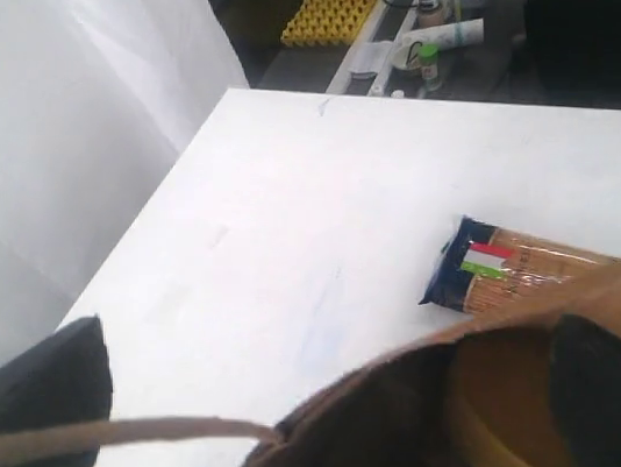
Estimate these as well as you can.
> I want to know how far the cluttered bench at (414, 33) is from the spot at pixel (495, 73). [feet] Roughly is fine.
1 foot.
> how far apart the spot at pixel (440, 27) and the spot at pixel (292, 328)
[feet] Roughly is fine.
5 feet.
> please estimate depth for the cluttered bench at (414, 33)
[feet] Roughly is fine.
6 feet.
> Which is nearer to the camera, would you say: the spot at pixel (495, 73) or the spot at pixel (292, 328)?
The spot at pixel (292, 328).
